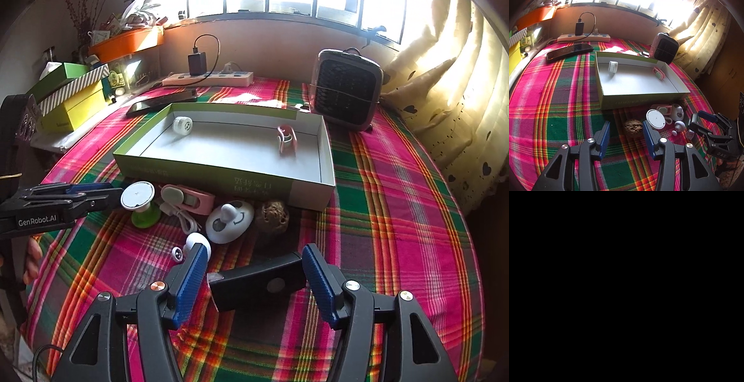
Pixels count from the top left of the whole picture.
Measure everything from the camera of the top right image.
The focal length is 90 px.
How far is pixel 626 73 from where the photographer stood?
224 millimetres

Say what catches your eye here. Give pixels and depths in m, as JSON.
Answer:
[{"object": "box", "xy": [641, 101], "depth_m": 0.158}, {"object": "plaid cloth", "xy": [553, 91], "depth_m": 0.132}]

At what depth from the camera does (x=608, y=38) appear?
1.127 feet

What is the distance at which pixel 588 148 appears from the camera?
0.213 ft

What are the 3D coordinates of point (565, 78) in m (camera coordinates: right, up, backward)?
(-0.132, 0.047, -0.159)

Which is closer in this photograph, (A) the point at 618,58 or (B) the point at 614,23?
(A) the point at 618,58

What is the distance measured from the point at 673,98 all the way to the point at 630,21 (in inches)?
21.07

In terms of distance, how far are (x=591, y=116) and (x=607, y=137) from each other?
0.170ft

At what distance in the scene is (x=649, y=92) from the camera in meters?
0.207

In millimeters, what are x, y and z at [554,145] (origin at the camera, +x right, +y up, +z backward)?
(-99, -63, -84)

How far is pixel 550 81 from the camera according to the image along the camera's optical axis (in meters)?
0.142

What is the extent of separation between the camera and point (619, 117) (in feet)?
0.478

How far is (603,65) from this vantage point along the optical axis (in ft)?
0.717

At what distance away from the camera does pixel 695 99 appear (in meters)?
0.284

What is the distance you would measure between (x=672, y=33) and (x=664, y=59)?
1.129 ft

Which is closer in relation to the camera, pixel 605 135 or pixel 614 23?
pixel 605 135

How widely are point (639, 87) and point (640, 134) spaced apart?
0.117 meters

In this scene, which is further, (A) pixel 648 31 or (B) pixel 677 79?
(A) pixel 648 31
